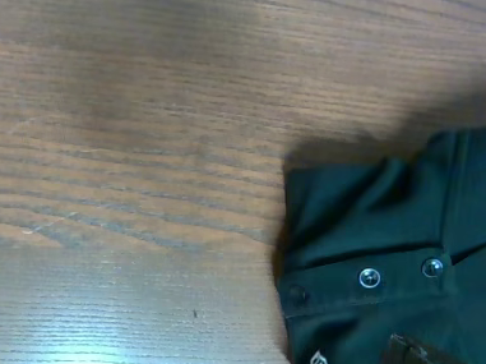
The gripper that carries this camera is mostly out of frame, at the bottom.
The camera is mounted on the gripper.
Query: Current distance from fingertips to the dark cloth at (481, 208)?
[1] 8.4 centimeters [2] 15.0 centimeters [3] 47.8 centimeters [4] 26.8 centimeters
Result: [4]
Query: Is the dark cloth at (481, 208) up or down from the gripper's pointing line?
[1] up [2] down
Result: [2]
